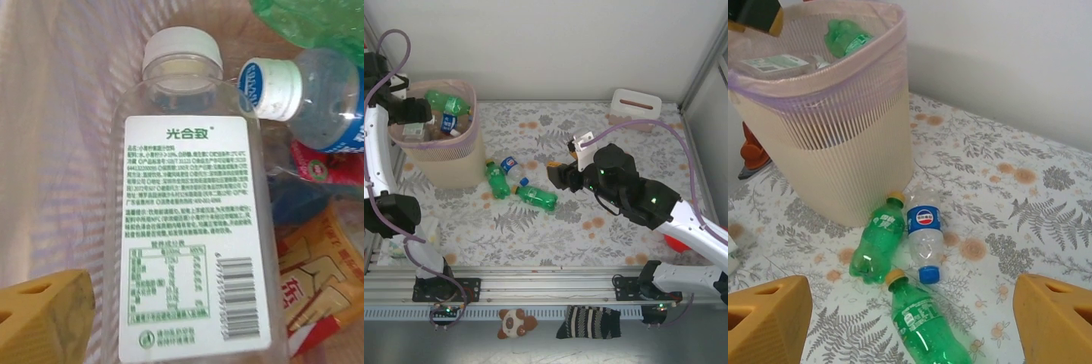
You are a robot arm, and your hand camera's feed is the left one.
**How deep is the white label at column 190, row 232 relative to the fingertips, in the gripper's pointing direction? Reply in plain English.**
About 4.9 cm.

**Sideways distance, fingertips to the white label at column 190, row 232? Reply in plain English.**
Just about 1.9 cm left.

